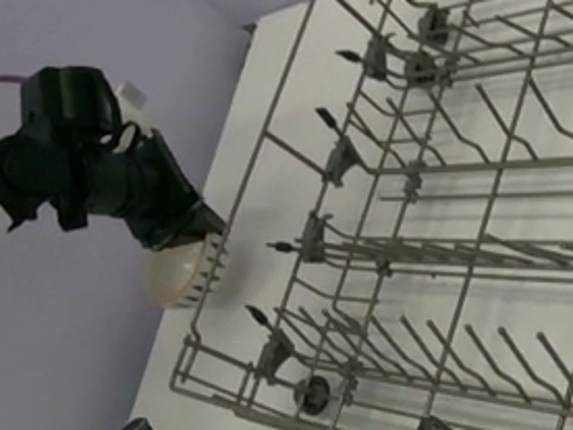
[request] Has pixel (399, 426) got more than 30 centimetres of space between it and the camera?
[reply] yep
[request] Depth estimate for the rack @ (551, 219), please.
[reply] I'd say 63.1 centimetres.
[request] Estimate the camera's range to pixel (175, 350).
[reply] Roughly 93.8 centimetres from the viewpoint.
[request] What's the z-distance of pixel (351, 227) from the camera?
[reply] It's about 79.4 centimetres away.
